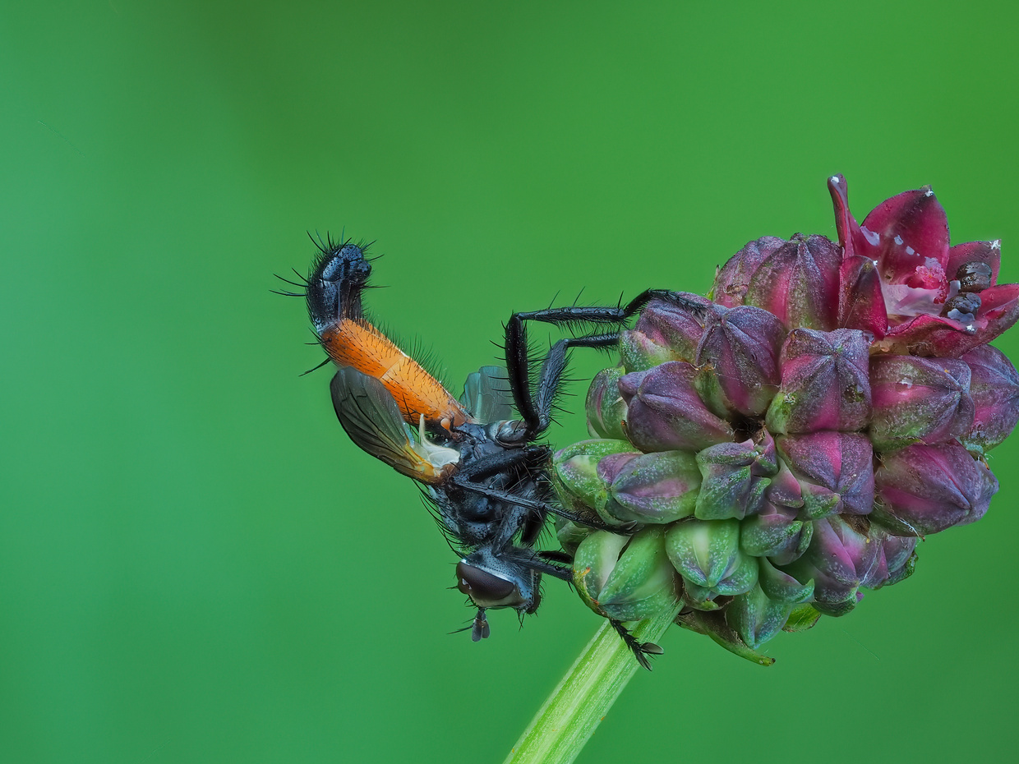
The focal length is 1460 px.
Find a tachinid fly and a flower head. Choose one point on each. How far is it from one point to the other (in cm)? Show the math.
Tachinid fly: pixel (462, 430), depth ≈ 3.4 cm
Flower head: pixel (795, 425), depth ≈ 2.3 cm
Difference across the image ≈ 0.6 cm
Depth difference = 3.4 - 2.3 = 1.1 cm
Straight-line distance = √(difference across the image² + depth difference²) = √(0.6² + 1.1²) = 1.3 cm
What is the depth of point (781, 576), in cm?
2.4
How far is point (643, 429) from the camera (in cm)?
2.4
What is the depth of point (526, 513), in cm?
3.2
